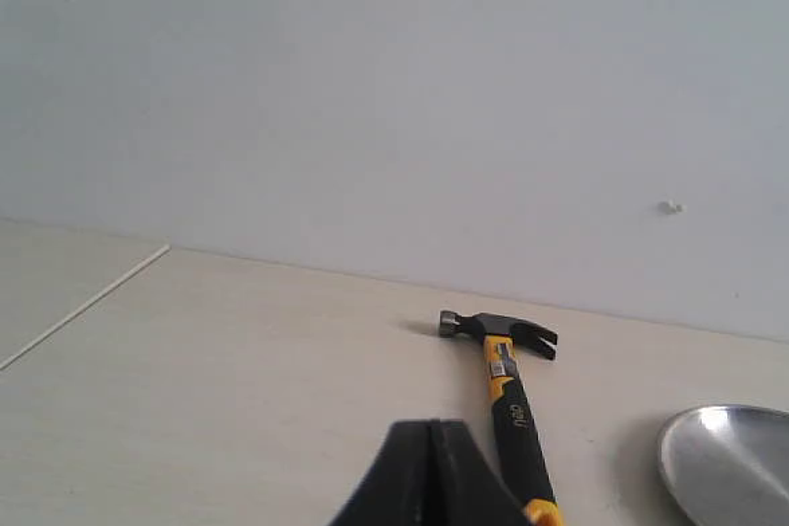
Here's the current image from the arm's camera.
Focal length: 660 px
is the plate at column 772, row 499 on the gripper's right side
yes
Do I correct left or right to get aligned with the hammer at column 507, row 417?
right
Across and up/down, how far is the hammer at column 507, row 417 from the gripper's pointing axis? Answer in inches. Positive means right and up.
2.2, -6.8
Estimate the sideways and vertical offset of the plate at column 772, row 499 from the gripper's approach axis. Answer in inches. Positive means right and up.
9.1, -8.6
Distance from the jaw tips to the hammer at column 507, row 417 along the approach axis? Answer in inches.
11.9
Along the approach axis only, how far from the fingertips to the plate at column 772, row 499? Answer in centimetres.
27.3
